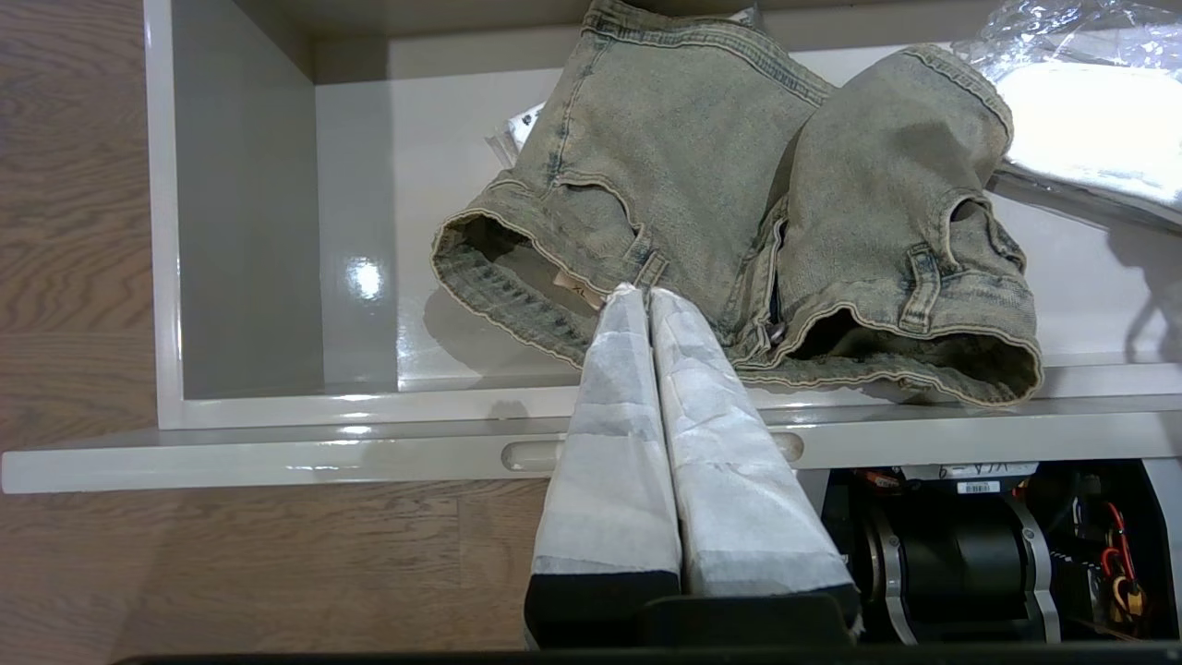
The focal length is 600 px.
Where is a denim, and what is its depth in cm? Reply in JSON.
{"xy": [732, 183], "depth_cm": 40.6}
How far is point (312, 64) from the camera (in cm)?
46.5
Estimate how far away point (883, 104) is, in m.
0.360
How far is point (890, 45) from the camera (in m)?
0.436
